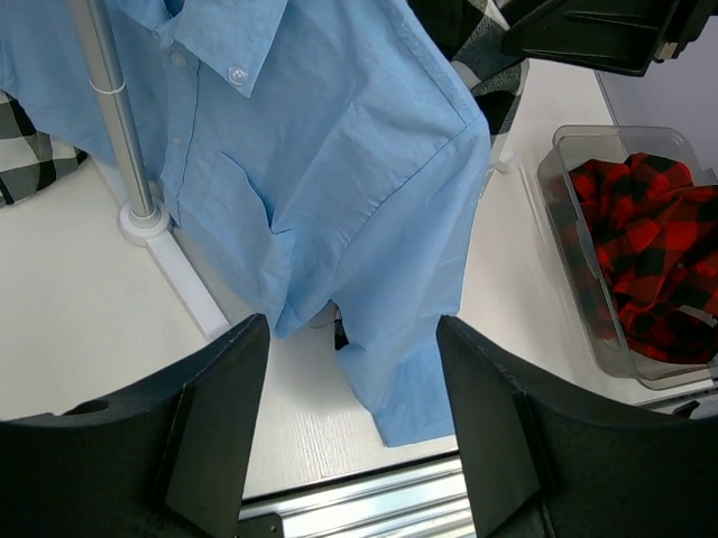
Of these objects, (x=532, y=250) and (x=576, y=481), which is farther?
(x=532, y=250)

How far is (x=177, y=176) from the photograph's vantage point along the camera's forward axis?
16.80 inches

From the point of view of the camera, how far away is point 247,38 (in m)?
0.233

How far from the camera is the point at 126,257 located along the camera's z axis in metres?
0.535

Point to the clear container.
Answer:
(561, 202)

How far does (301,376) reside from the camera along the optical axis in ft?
1.799

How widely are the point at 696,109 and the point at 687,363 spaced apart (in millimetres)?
477

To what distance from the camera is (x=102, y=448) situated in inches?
2.15

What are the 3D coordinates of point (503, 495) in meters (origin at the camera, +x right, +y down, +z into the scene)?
(0.029, 0.046, 0.089)

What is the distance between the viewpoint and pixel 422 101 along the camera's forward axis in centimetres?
23.8

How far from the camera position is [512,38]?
0.833ft

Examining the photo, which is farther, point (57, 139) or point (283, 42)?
point (57, 139)

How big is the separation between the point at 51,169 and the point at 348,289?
15.79 inches

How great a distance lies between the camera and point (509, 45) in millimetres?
257

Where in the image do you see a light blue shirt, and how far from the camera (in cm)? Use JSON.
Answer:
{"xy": [337, 146], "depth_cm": 26.7}

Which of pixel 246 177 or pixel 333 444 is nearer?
pixel 246 177

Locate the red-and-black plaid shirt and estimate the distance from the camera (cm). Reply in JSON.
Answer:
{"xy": [651, 247], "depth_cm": 58.3}

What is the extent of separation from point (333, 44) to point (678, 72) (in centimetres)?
89.1

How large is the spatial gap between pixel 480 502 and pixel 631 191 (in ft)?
2.385

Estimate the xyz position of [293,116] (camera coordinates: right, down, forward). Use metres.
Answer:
(-0.046, -0.107, 0.295)
